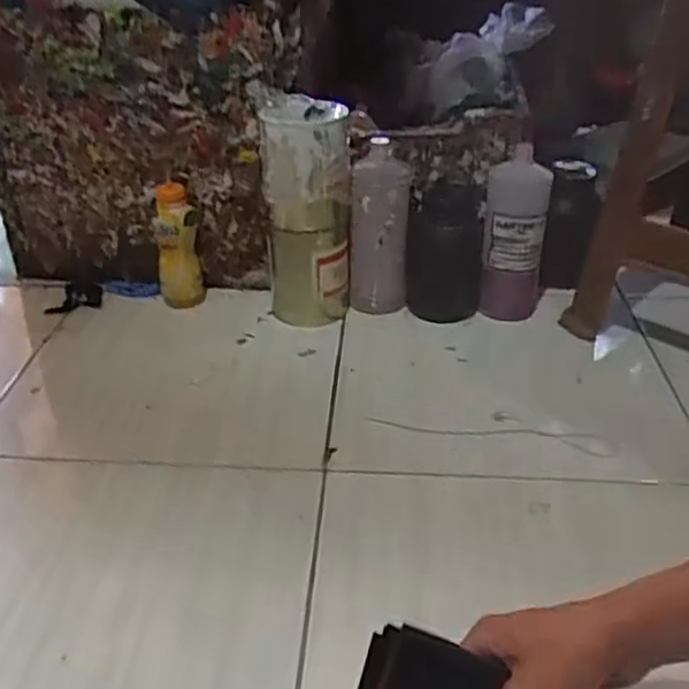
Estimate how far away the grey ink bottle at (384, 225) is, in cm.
104.3
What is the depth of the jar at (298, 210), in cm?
101.4
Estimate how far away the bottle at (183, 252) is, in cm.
108.3
